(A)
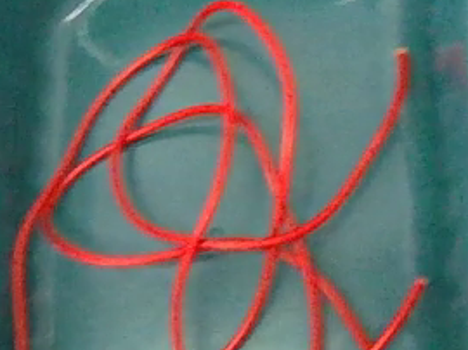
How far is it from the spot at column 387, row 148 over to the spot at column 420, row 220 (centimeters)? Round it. 3 centimeters
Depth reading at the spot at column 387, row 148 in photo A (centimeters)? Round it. 24 centimeters
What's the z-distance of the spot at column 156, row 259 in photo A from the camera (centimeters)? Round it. 23 centimeters
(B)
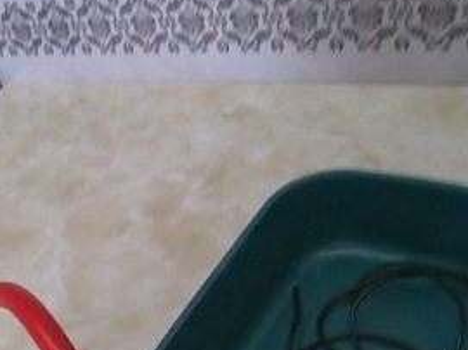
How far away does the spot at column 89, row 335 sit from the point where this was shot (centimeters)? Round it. 50 centimeters
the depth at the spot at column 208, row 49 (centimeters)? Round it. 74 centimeters
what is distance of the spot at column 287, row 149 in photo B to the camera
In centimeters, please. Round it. 63 centimeters
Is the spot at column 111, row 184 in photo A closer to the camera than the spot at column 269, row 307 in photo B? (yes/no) Yes
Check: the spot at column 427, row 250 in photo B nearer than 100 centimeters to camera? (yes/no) Yes
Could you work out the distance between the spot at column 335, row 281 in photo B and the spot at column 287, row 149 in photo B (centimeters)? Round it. 18 centimeters
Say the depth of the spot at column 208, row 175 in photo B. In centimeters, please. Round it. 63 centimeters
